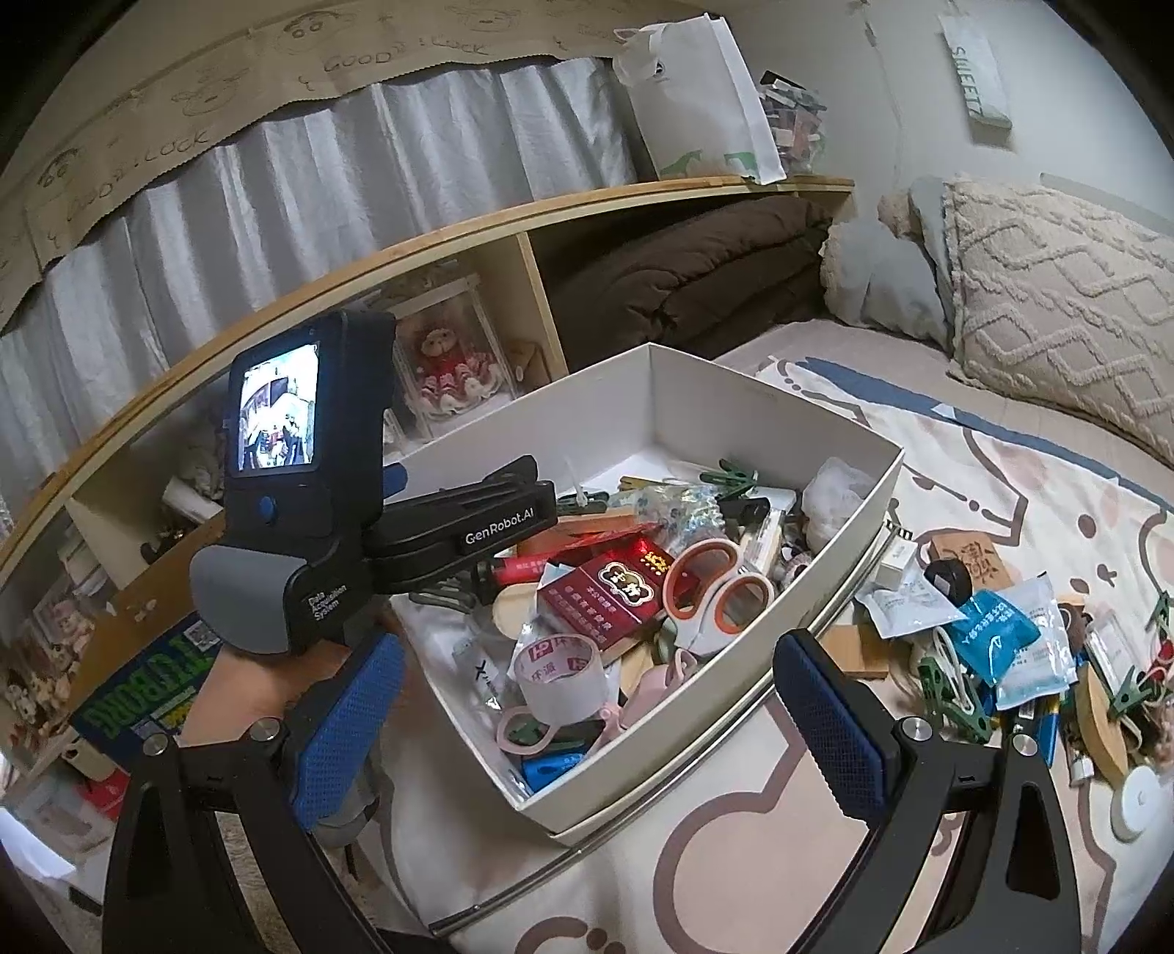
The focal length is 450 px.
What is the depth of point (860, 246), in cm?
62.6
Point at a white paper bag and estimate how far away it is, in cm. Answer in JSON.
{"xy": [703, 140], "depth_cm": 63.6}
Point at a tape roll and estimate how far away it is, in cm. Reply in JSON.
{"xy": [560, 693], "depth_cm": 20.2}
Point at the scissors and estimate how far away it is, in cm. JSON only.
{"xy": [715, 610], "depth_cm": 23.8}
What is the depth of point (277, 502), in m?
0.13
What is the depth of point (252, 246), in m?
0.50
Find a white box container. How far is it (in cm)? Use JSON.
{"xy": [650, 409], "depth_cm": 45.7}
